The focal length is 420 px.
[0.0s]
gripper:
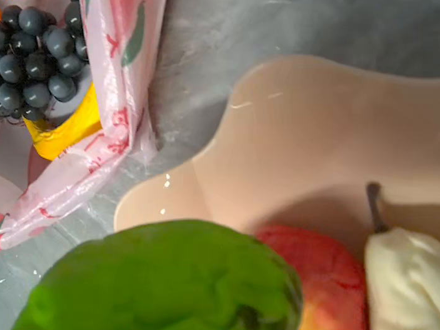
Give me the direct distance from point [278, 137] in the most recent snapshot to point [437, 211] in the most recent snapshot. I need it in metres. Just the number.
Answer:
0.065
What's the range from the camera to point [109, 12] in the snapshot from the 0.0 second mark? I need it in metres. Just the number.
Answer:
0.207
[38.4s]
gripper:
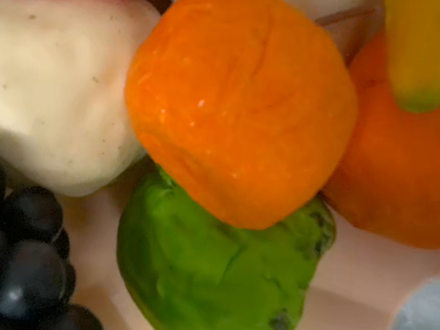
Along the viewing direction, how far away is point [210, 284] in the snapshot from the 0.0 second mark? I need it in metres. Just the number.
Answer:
0.077
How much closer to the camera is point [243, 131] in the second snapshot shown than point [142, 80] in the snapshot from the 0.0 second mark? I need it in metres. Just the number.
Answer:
0.147
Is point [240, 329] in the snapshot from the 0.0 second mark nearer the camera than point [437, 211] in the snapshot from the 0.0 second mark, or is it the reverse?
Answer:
point [240, 329] in the snapshot from the 0.0 second mark
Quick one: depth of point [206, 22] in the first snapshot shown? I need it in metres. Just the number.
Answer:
0.255
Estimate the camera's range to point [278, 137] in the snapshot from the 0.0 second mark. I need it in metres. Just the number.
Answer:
0.190
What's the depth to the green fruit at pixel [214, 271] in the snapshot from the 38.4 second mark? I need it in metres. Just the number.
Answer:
0.116
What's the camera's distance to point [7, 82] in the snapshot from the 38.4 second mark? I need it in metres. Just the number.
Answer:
0.099
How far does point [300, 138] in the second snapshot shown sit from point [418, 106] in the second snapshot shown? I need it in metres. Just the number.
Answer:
0.035
